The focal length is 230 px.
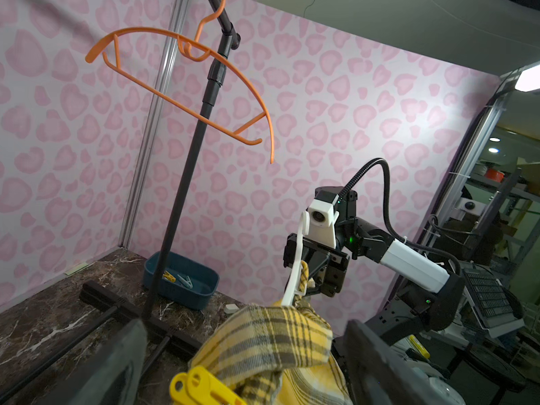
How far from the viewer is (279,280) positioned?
2.898 feet

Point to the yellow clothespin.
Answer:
(199,387)

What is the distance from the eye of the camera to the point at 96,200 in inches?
25.75

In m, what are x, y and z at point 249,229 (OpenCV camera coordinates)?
(-0.083, 0.095, 0.854)

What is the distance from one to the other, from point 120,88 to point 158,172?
11.85 inches

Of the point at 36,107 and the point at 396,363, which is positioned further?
the point at 36,107

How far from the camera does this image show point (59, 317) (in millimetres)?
478

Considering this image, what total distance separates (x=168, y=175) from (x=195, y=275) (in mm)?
372

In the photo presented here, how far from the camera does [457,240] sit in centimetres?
71.9

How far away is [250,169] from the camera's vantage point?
815mm

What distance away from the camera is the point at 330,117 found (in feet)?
2.544

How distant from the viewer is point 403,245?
0.473 meters

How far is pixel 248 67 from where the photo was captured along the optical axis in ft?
2.485

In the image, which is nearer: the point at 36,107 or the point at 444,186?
the point at 36,107

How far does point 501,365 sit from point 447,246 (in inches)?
53.81

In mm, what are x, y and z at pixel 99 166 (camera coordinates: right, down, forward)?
(-516, -102, 627)

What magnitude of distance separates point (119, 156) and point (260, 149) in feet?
1.559

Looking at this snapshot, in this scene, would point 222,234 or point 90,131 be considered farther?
point 222,234
